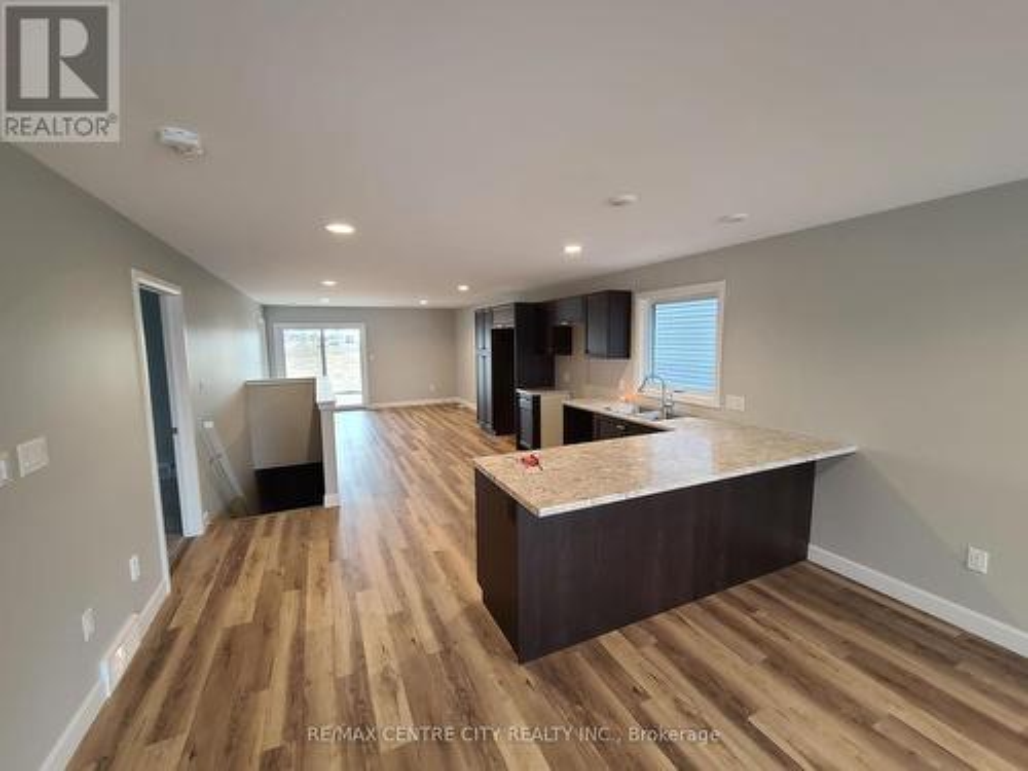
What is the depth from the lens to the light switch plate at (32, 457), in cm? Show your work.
Edges: (45, 437), (21, 477)
Physical span across the view ~ 17.0 cm
Apparent span = sqrt((45 - 21)**2 + (477 - 437)**2) = 47 px
Focal length ~ 420 px
Distance = focal length * physical span / apparent span = 420 * 17.0 / 47 = 151.9 cm
